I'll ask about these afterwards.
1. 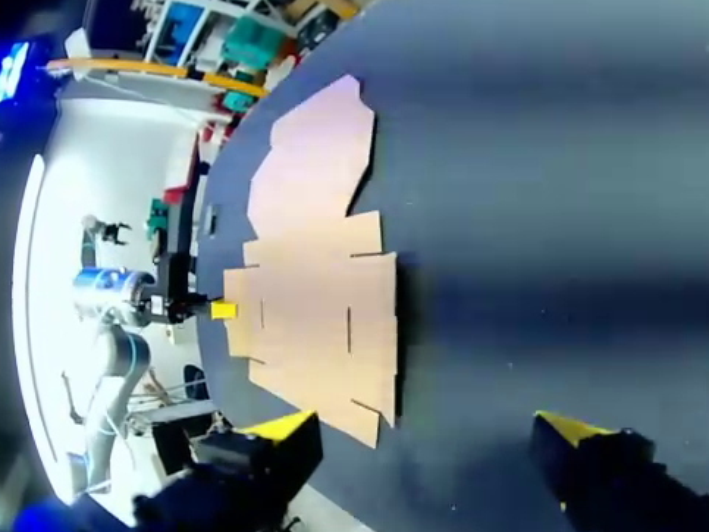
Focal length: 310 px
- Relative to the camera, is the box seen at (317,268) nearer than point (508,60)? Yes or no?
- No.
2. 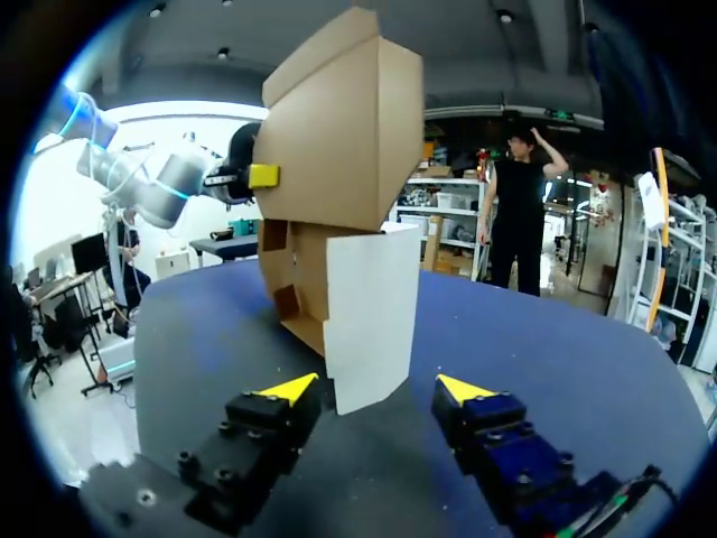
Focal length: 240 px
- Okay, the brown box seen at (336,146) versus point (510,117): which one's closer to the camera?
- The brown box seen at (336,146).
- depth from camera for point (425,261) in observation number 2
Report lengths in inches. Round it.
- 104in.
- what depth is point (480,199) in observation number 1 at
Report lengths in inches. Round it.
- 8in.
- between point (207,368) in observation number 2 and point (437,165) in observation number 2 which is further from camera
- Point (437,165) in observation number 2.
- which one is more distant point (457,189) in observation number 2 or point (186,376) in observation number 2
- Point (457,189) in observation number 2.
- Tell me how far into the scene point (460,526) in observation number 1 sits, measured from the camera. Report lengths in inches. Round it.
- 7in.
